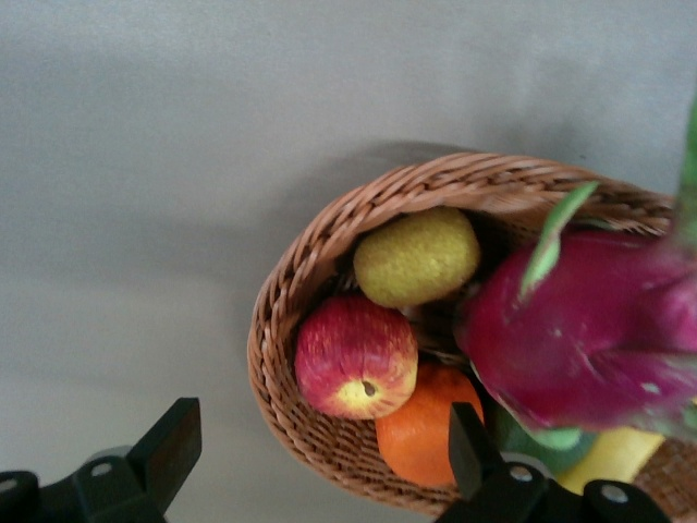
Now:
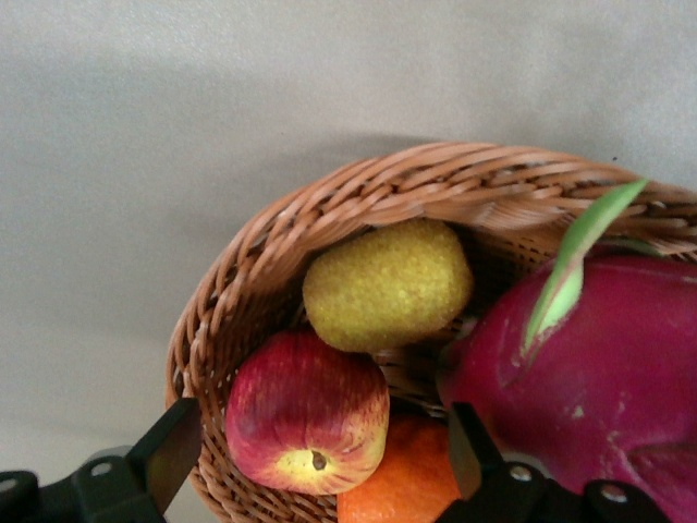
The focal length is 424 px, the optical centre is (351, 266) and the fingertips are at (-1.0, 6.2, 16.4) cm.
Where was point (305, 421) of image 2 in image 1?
[363, 358]
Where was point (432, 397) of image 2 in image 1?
[444, 346]
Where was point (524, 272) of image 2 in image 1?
[516, 246]
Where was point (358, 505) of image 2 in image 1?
[396, 425]
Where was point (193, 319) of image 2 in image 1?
[274, 287]
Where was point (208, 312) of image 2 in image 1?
[287, 281]
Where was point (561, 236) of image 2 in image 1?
[544, 218]
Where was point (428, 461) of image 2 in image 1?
[447, 391]
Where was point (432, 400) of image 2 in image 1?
[444, 349]
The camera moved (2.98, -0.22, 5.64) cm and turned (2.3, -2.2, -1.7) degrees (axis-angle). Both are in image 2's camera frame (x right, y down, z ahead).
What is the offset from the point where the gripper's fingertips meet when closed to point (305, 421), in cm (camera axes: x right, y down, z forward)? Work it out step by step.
In image 1: (363, 358)
Lens distortion: small
Without the rotation = (363, 358) rotated by (-2.3, 2.2, 1.7) degrees = (376, 377)
Disparity in x = 376 - 305 = 71 px
Pixels from centre = 376 - 351 = 25 px
Depth = (focal length * move right - pixels from centre * move ahead) / disparity = (424 * 2.98 - 25 * 5.64) / 71 = (1263.52 - 141) / 71 = 1122.52 / 71 = 15.8 cm
Right of the camera = (x - centre x) * depth / focal length = (305 - 351) * 15.8 / 424 = -1.7 cm
Down from the camera = (y - centre y) * depth / focal length = (421 - 266) * 15.8 / 424 = 5.8 cm
From the fingertips = (right, down, depth) - fingertips = (-1.7, 5.8, 15.8) - (-1.0, 6.2, 16.4) = (-0.7, -0.4, -0.6) cm
Would closing now pinch that exact spot? yes
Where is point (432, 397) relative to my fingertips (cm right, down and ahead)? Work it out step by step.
In image 1: (444, 346)
Lens distortion: small
Without the rotation = (444, 346) rotated by (-2.3, 2.2, 1.7) degrees = (459, 368)
Disparity in y = 368 - 397 = -29 px
Pixels from centre = 368 - 266 = 102 px
Depth = (focal length * move down - pixels from centre * move ahead) / disparity = (424 * (-0.22) - 102 * 5.64) / (-29) = (-93.28 - 575.28) / (-29) = -668.56 / (-29) = 23.1 cm
Right of the camera = (x - centre x) * depth / focal length = (432 - 351) * 23.1 / 424 = 4.4 cm
Down from the camera = (y - centre y) * depth / focal length = (397 - 266) * 23.1 / 424 = 7.1 cm
From the fingertips = (right, down, depth) - fingertips = (4.4, 7.1, 23.1) - (-1.0, 6.2, 16.4) = (5.4, 0.9, 6.7) cm
Would closing now pinch that exact spot? no
